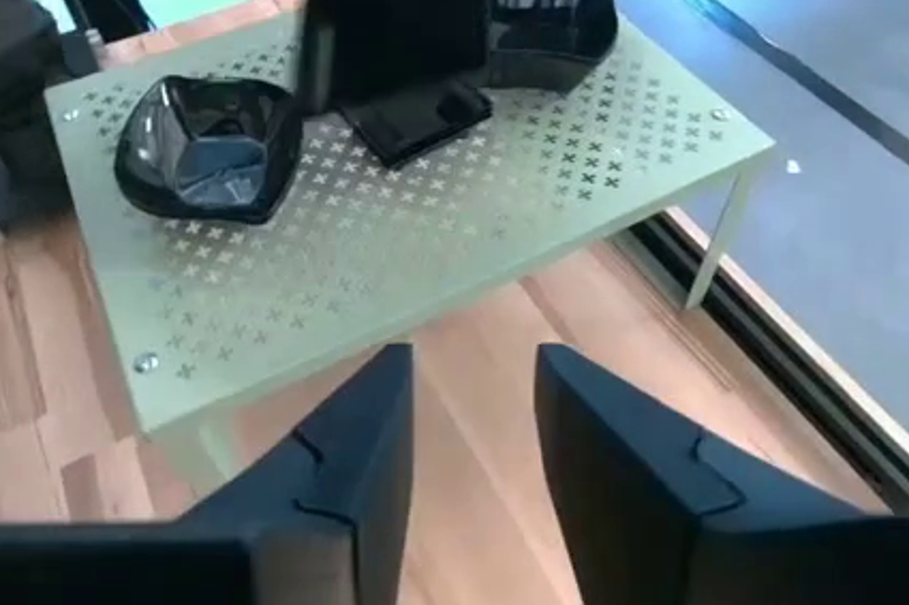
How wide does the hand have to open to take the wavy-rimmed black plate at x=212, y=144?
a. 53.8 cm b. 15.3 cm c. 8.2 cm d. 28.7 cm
c
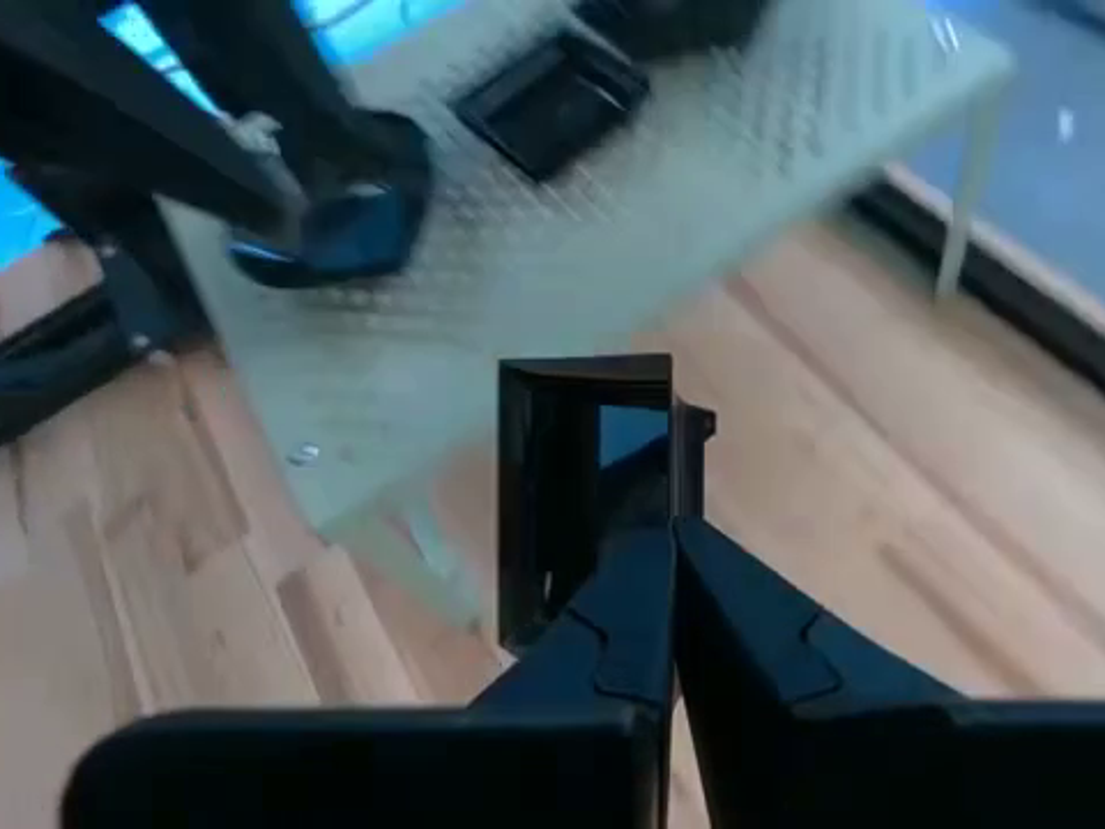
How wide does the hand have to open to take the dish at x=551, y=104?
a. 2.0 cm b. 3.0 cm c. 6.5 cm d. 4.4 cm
c
